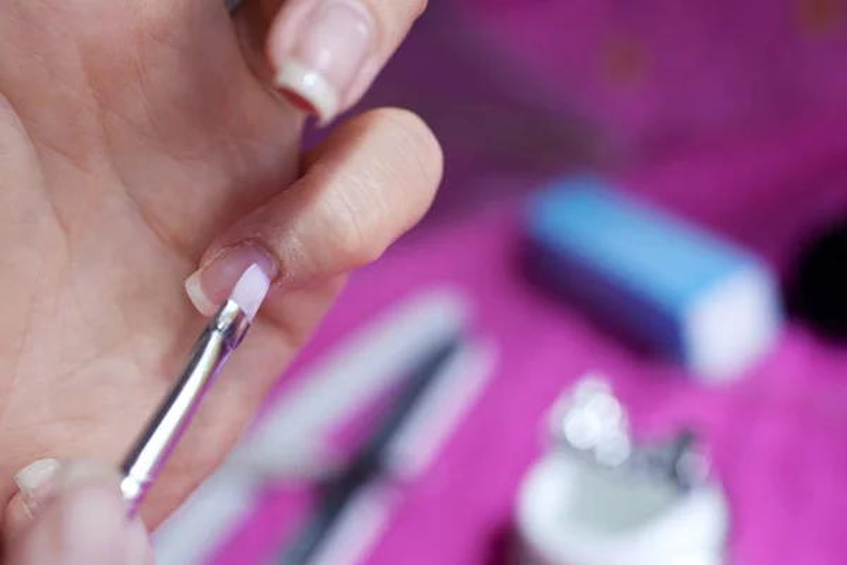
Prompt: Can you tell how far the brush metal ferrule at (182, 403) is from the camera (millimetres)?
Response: 214 millimetres.

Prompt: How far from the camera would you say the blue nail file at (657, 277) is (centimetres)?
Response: 38.2 centimetres.

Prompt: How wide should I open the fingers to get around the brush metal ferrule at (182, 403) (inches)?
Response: 0.2 inches.

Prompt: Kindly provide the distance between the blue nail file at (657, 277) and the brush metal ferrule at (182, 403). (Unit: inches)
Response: 7.7 inches.

